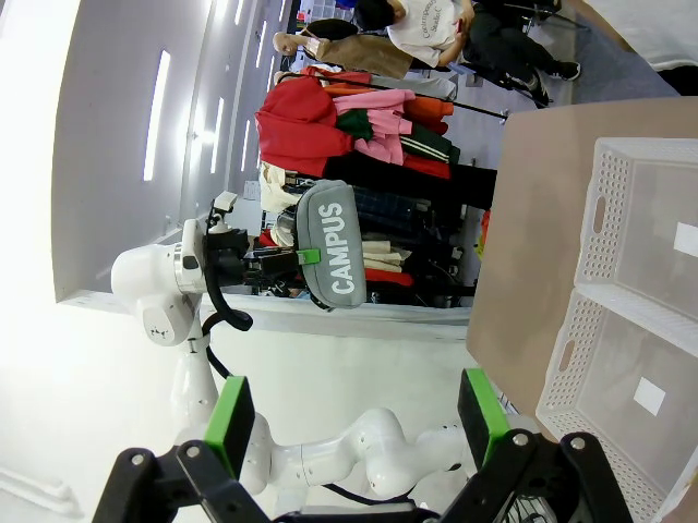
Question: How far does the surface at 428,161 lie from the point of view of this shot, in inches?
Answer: Approx. 69.5 inches

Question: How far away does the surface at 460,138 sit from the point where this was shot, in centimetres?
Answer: Approx. 284.3 centimetres

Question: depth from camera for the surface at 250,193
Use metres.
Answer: Approx. 5.115 metres

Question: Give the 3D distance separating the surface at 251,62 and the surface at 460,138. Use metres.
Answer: Approx. 3.331 metres

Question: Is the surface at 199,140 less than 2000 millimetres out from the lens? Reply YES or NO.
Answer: NO

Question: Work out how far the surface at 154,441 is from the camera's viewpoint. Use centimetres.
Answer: Approx. 181.0 centimetres

